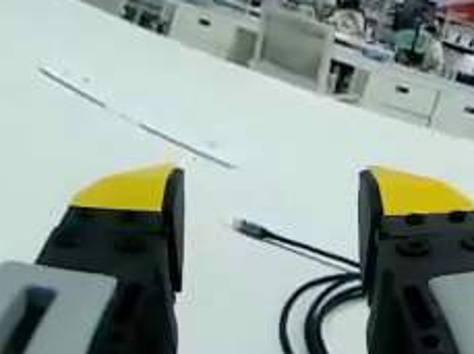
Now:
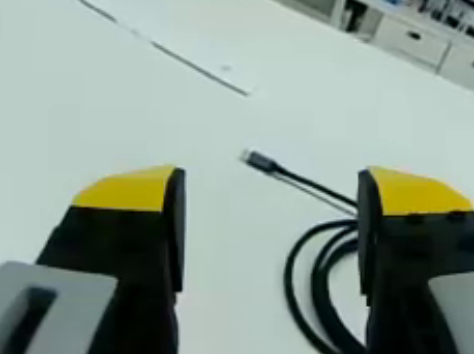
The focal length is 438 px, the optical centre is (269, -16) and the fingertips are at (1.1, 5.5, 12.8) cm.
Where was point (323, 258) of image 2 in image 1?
[316, 307]
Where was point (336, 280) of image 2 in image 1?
[330, 327]
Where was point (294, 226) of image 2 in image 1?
[287, 284]
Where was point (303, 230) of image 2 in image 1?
[296, 286]
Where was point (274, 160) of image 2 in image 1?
[264, 227]
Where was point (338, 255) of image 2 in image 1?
[332, 304]
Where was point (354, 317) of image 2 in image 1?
out of view
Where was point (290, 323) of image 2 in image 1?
out of view
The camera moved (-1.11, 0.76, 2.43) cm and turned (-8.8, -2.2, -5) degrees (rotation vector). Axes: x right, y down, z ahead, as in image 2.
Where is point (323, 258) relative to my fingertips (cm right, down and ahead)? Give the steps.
In image 1: (316, 307)
Lens distortion: too large to triangulate
Depth: about 23.0 cm
Right of the camera: about 3.3 cm
Down from the camera: about 16.9 cm
From the fingertips = (right, down, depth) - fingertips = (3.3, 16.9, 23.0) - (1.1, 5.5, 12.8) = (2.2, 11.4, 10.2) cm
Would the fingertips close on that exact spot? no
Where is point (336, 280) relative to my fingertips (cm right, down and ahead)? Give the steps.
In image 1: (330, 327)
Lens distortion: too large to triangulate
Depth: about 21.7 cm
Right of the camera: about 4.0 cm
Down from the camera: about 17.8 cm
From the fingertips = (right, down, depth) - fingertips = (4.0, 17.8, 21.7) - (1.1, 5.5, 12.8) = (2.9, 12.3, 8.9) cm
Would the fingertips close on that exact spot? no
